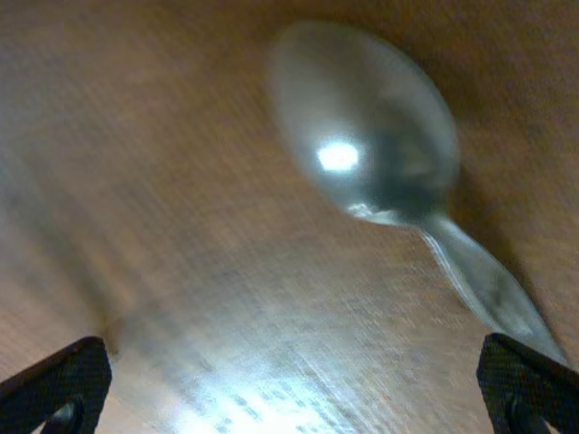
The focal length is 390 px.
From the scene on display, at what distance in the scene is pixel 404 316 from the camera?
10.2 centimetres

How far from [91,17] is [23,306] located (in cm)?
6.9

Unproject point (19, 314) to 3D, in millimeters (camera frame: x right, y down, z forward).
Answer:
(-66, 24, 96)

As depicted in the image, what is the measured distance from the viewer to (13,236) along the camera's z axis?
9.0 cm

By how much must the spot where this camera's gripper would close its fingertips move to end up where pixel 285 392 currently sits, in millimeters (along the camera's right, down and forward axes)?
(-2, 15, 14)

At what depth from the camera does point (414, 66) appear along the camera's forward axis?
8.1cm

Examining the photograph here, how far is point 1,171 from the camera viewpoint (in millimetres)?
85

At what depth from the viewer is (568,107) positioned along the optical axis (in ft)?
0.281

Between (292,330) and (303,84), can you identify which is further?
(292,330)

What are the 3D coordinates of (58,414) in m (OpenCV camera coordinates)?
(-0.048, 0.041, 0.082)

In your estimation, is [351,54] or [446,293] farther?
[446,293]

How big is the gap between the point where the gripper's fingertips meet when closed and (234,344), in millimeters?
17

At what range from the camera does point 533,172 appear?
0.297ft

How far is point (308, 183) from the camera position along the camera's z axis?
0.089m

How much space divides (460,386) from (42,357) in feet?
0.374

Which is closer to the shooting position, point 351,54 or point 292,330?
point 351,54

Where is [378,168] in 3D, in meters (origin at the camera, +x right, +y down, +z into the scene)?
(0.020, -0.011, 0.086)

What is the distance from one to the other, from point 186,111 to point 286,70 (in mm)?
23

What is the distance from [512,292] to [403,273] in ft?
0.100

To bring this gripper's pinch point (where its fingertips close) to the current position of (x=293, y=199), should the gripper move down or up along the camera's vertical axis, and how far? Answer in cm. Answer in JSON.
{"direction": "up", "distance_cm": 3.8}

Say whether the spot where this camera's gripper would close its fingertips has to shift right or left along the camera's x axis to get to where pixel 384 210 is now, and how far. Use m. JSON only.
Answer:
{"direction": "right", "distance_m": 0.021}

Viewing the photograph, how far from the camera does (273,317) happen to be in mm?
100

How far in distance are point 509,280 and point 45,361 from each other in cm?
10.9

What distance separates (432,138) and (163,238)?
65mm

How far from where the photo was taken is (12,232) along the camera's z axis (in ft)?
0.293
